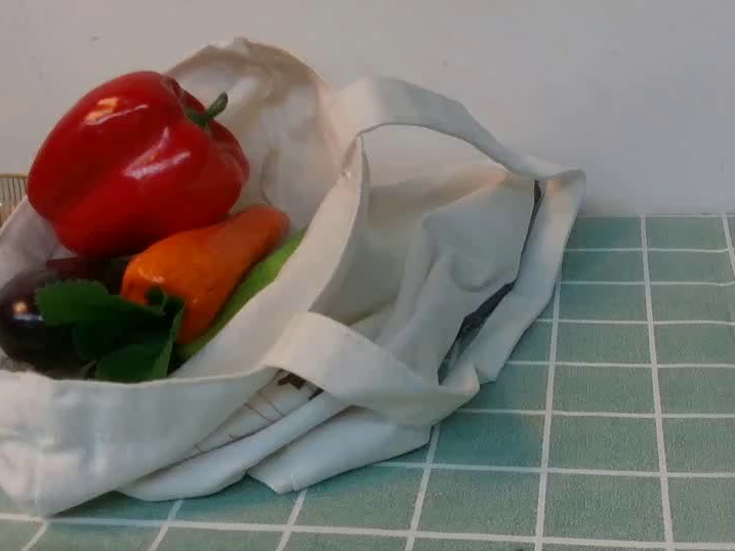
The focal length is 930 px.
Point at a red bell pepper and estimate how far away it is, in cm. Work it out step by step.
Pixel: (138, 175)
Endpoints: (29, 201), (225, 128)
Apparent size = √((225 - 29)² + (201 - 128)²) = 209 px
Physical size ≈ 9.8 cm
Depth = focal length × physical size / apparent size = 930 × 9.8 / 209 = 43.6 cm
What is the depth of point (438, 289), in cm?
42.6
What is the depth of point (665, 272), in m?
0.50
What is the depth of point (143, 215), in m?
0.44
